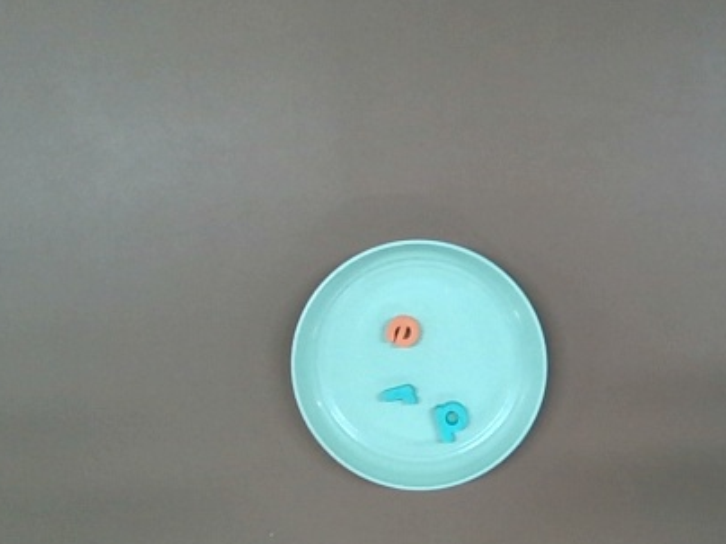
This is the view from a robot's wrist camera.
1. check: width of the green plate located at <347, 422> < 40 centimetres? Reply YES or NO.
YES
2. Give me the range from the camera to the green plate located at <347, 422>. Give it in centimetres. Spell it out.
Fifty-seven centimetres
